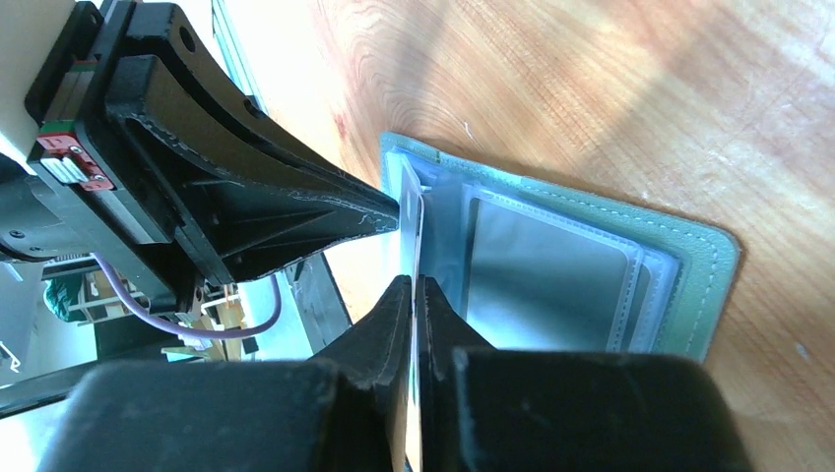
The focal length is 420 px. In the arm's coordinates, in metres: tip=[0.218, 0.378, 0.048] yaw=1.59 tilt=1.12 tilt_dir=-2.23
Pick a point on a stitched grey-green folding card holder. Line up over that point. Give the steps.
Stitched grey-green folding card holder: pixel (697, 243)
Where the gripper would land: (458, 270)
Gap right in the image ≈ 0.079 m
Gap up in the image ≈ 0.029 m
Image right, in the arm's axes = (cos(yaw), sin(yaw)) = (cos(1.59), sin(1.59)) = (-0.019, 1.000)
Image up, in the arm's axes = (-sin(yaw), cos(yaw)) = (-1.000, -0.019)
Move = gap right · image right + gap up · image up = 0.079 · (-0.019, 1.000) + 0.029 · (-1.000, -0.019) = (-0.031, 0.078) m
Goal = tip + move = (0.218, 0.378) + (-0.031, 0.078) = (0.187, 0.456) m
Distance to move = √((-0.031)² + 0.078²) = 0.084 m
Lined up before the move (within 0.02 m)? 0.084 ≥ 0.02, so no
